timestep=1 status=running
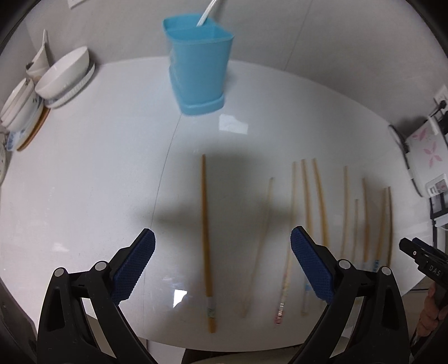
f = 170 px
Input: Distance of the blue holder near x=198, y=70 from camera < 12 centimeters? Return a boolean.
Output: False
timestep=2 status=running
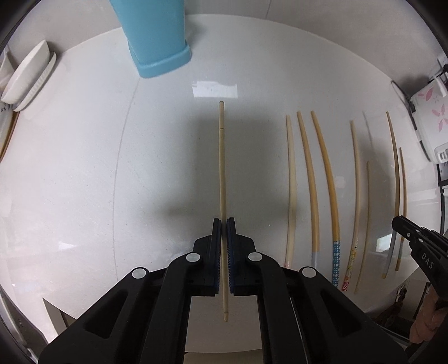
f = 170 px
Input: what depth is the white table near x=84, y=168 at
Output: Approx. 15.5 centimeters
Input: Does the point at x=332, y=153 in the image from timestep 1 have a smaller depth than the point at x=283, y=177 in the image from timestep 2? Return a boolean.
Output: False
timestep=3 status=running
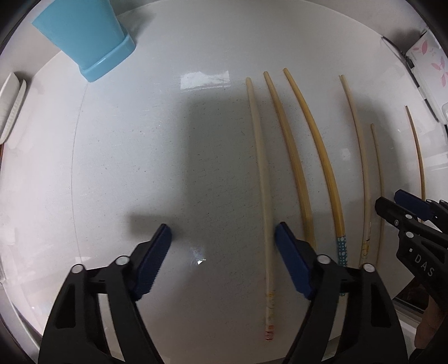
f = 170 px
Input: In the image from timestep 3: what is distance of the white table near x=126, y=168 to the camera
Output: Approx. 12.5 centimeters
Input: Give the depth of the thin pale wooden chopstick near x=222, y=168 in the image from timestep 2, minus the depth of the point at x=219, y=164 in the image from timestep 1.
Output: -7.1 centimeters
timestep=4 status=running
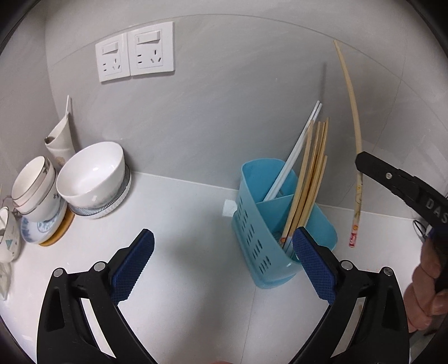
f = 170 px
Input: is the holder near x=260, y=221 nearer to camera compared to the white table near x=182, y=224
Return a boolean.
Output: True
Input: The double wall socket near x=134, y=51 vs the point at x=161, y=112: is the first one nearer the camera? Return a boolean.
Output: True
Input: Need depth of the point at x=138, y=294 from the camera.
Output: Approx. 20.9 centimeters
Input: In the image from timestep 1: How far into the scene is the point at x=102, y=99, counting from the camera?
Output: Approx. 26.2 centimeters
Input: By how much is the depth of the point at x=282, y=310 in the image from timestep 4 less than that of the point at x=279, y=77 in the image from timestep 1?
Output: 11.9 centimeters
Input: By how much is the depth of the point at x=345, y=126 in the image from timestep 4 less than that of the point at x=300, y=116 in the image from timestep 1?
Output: 6.1 centimeters
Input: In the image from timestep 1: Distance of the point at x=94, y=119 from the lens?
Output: Approx. 24.3 centimeters
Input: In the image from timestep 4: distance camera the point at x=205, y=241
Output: Approx. 28.9 centimeters
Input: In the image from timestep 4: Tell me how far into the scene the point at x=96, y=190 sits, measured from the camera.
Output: Approx. 24.9 centimeters
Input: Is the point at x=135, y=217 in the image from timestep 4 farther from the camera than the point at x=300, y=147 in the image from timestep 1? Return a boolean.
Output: True
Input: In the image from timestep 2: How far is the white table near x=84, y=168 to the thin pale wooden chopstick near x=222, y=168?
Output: Approx. 16.3 centimeters
